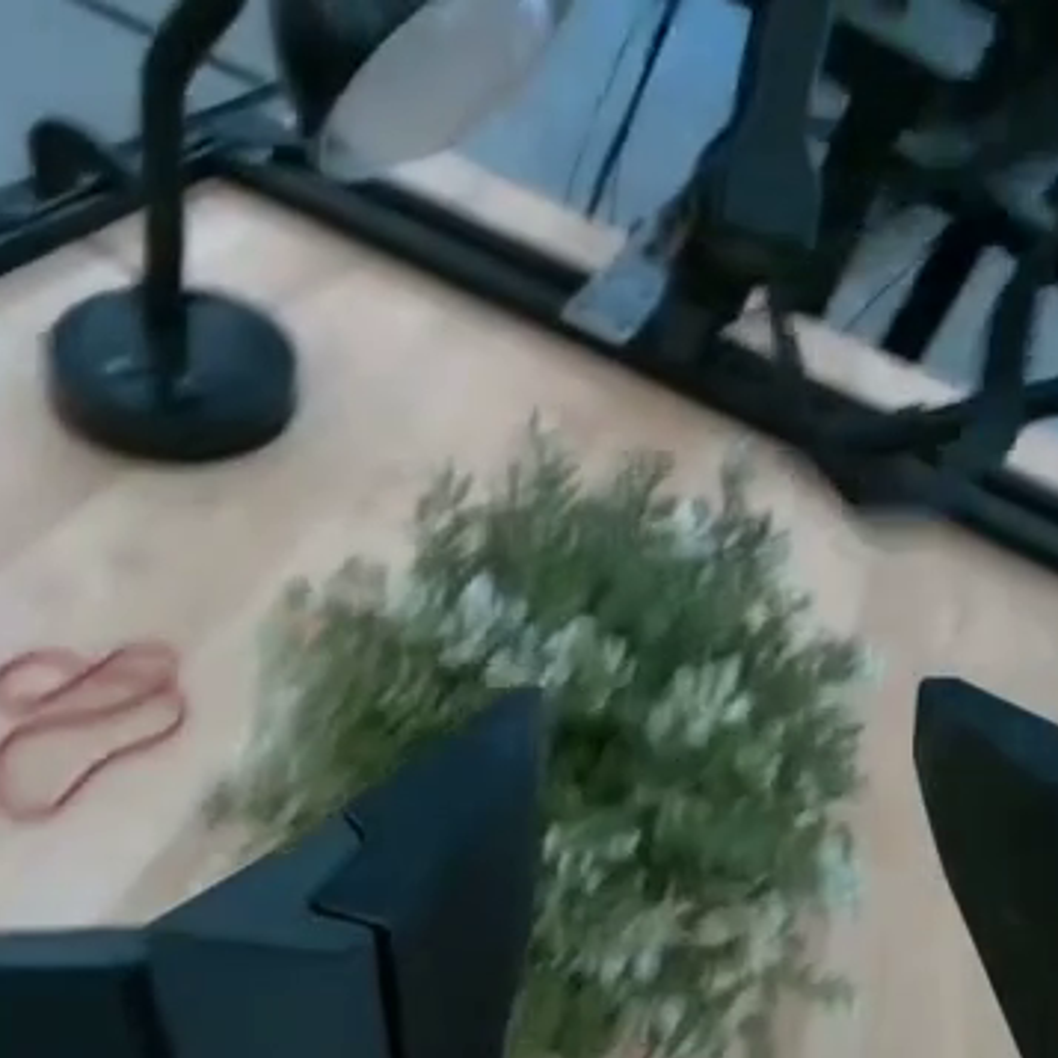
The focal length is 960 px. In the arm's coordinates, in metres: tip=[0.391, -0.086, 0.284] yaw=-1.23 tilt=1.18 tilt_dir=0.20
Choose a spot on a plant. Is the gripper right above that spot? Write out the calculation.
Plant: pixel (603, 697)
Spot straight below the gripper: below the picture
Error right in the picture ~ 0.011 m
Error up in the picture ~ 0.066 m
Picture right, in the arm's axes = (cos(yaw), sin(yaw)) = (cos(-1.23), sin(-1.23)) = (0.334, -0.942)
Picture up, in the arm's axes = (-sin(yaw), cos(yaw)) = (0.942, 0.334)
Move = error right * picture right + error up * picture up = 0.011 * (0.334, -0.942) + 0.066 * (0.942, 0.334) = (0.066, 0.012) m
Target = tip + move = (0.391, -0.086) + (0.066, 0.012) = (0.457, -0.074) m
Length of the move = sqrt(0.066**2 + 0.012**2) = 0.067 m
Lined up (within 0.02 m)? 0.067 >= 0.02, so no
